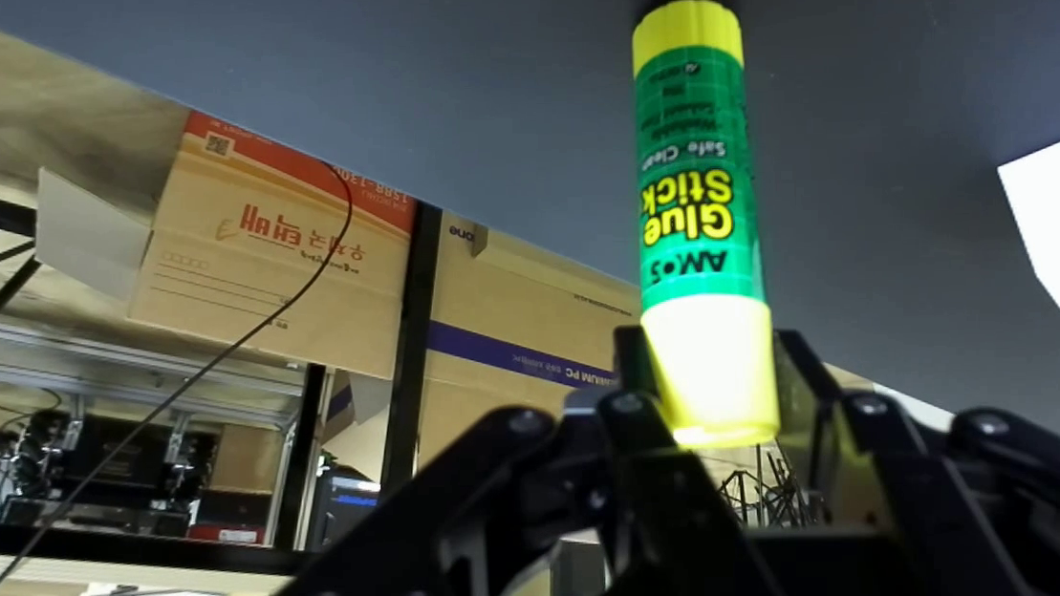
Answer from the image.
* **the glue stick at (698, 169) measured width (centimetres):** 3
